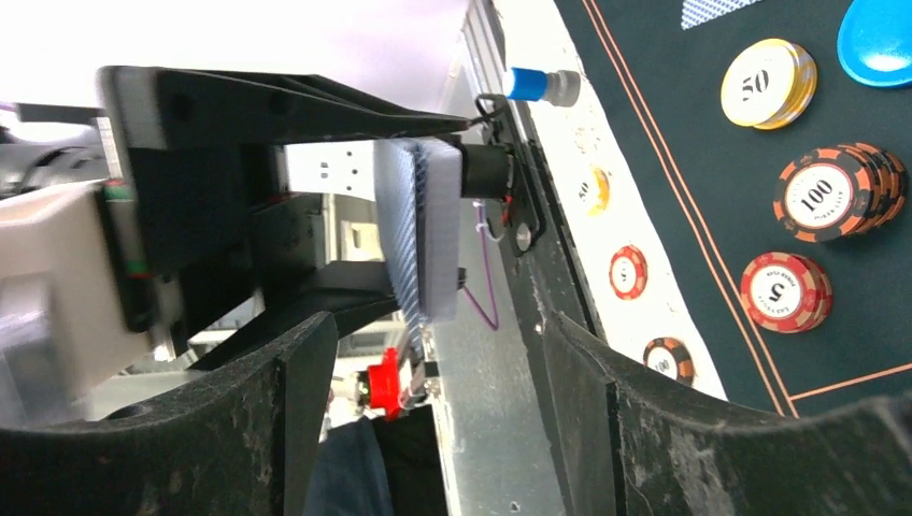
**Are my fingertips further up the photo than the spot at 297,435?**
Yes.

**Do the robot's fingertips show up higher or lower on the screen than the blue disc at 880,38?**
Lower.

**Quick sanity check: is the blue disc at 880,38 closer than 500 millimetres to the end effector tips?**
Yes.

